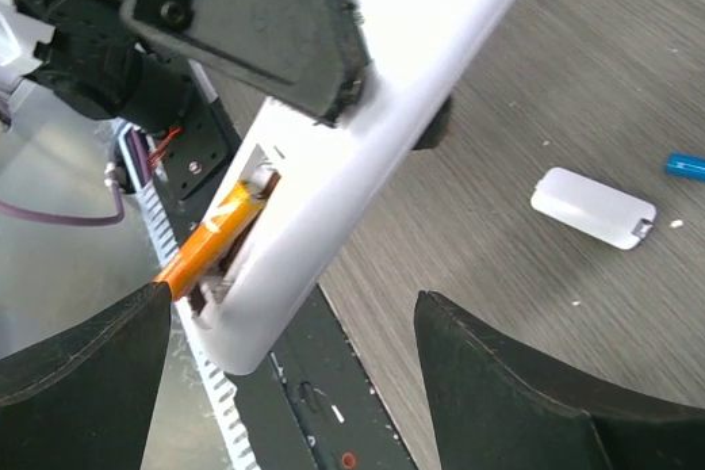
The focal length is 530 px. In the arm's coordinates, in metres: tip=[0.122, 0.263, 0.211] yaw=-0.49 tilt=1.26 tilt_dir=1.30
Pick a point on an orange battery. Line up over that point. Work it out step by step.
Orange battery: pixel (240, 207)
Spot straight below the gripper: (291, 295)
Offset right in the image ≈ -0.005 m
Offset up in the image ≈ 0.021 m
Image right, in the arm's axes = (cos(yaw), sin(yaw)) = (cos(-0.49), sin(-0.49)) = (0.882, -0.471)
Image up, in the arm's axes = (-sin(yaw), cos(yaw)) = (0.471, 0.882)
Move = offset right × image right + offset up × image up = -0.005 × (0.882, -0.471) + 0.021 × (0.471, 0.882) = (0.005, 0.021) m
New position = tip + move = (0.122, 0.263) + (0.005, 0.021) = (0.127, 0.284) m
Length of the move = √(0.005² + 0.021²) = 0.022 m
Lined up before the move (within 0.02 m)? 0.022 ≥ 0.02, so no
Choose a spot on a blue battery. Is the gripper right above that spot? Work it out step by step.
Blue battery: pixel (700, 169)
Spot straight below the gripper: (291, 295)
Offset right in the image ≈ 0.112 m
Offset up in the image ≈ 0.078 m
Image right, in the arm's axes = (cos(yaw), sin(yaw)) = (cos(-0.49), sin(-0.49)) = (0.882, -0.471)
Image up, in the arm's axes = (-sin(yaw), cos(yaw)) = (0.471, 0.882)
Move = offset right × image right + offset up × image up = 0.112 × (0.882, -0.471) + 0.078 × (0.471, 0.882) = (0.136, 0.016) m
New position = tip + move = (0.122, 0.263) + (0.136, 0.016) = (0.258, 0.279) m
Length of the move = √(0.136² + 0.016²) = 0.137 m
Lined up (within 0.02 m)? 0.137 ≥ 0.02, so no
